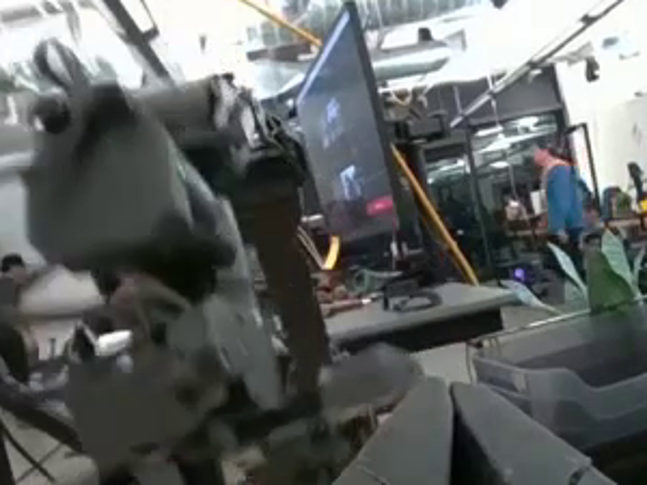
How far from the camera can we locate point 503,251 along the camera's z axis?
15.026 feet

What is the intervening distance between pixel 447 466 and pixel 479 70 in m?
5.05

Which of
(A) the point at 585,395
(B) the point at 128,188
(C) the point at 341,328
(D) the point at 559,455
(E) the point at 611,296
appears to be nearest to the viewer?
(D) the point at 559,455

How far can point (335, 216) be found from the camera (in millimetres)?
1509

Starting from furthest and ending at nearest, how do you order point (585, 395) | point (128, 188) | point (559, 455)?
point (585, 395) → point (128, 188) → point (559, 455)

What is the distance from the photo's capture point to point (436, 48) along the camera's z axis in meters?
4.84

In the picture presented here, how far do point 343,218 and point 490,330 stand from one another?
0.44 meters

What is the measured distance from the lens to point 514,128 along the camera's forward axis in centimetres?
476.3

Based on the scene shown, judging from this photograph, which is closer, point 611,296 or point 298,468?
point 298,468

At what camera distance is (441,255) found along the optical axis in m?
1.53

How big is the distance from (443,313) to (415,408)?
107.6 centimetres

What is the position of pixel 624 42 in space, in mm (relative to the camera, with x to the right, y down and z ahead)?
(2096, -1394, 4752)

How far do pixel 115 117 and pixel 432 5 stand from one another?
14.881 feet

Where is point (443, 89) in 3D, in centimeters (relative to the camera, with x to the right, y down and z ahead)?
(83.8, -105.3, 484.3)

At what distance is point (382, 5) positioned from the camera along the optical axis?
4.47 m

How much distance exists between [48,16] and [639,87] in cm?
379.2

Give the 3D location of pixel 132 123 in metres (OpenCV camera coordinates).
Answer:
(-0.074, -0.046, 0.288)

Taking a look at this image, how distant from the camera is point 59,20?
13.453 ft

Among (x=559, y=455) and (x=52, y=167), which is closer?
(x=559, y=455)

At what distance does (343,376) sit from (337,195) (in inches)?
47.26

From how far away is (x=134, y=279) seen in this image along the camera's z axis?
0.28 meters

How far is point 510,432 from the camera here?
80mm

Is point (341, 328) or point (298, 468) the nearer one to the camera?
point (298, 468)
